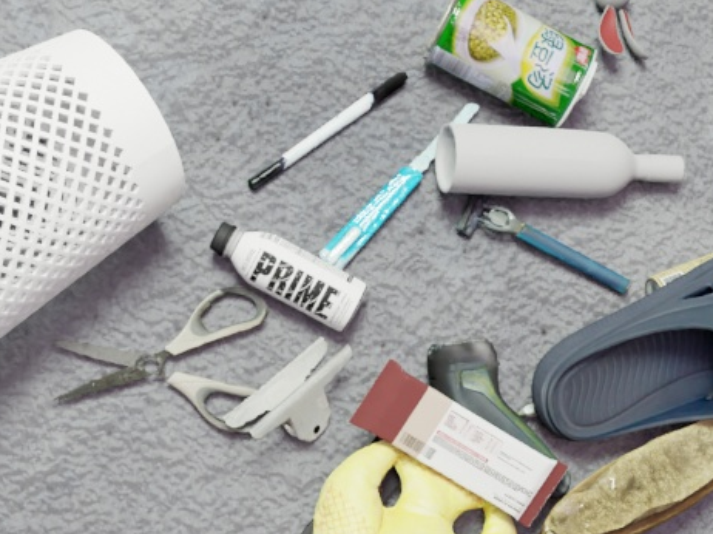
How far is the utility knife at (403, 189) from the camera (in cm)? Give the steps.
Edge pixels: (475, 103), (328, 264)
True size across the line of sight ≈ 16.6 cm
Apparent size = √((475 − 328)² + (264 − 103)²) = 218 px
Focal length ≈ 1420 px
Distance = focal length × true size ÷ apparent size = 1420 × 16.6 ÷ 218 = 108.1 cm
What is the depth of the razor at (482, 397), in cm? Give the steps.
Edge pixels: (428, 349), (569, 478)
True size across the line of sight ≈ 14.4 cm
Apparent size = √((569 − 428)² + (478 − 349)²) = 191 px
Distance = focal length × true size ÷ apparent size = 1420 × 14.4 ÷ 191 = 107.1 cm
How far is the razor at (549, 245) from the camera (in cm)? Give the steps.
Edge pixels: (460, 216), (630, 280)
True size across the line of sight ≈ 14.2 cm
Apparent size = √((630 − 460)² + (280 − 216)²) = 182 px
Distance = focal length × true size ÷ apparent size = 1420 × 14.2 ÷ 182 = 110.8 cm
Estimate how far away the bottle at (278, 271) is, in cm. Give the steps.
Edge pixels: (213, 235), (358, 310)
True size across the line of sight ≈ 12.1 cm
Apparent size = √((358 − 213)² + (310 − 235)²) = 163 px
Distance = focal length × true size ÷ apparent size = 1420 × 12.1 ÷ 163 = 105.4 cm
